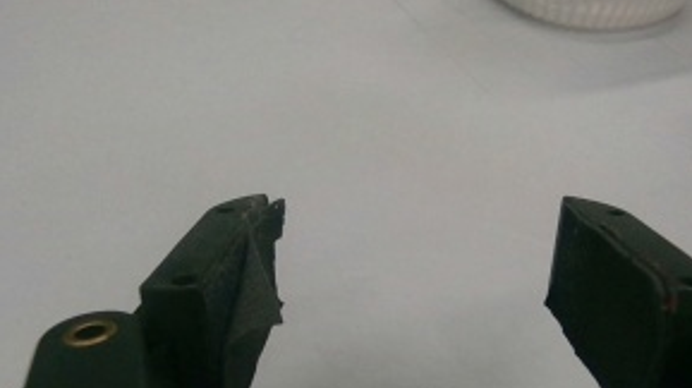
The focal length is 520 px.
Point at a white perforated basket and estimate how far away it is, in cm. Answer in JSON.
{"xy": [640, 8], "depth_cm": 27.2}
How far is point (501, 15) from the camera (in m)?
0.287
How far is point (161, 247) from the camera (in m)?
0.167
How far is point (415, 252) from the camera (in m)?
0.173
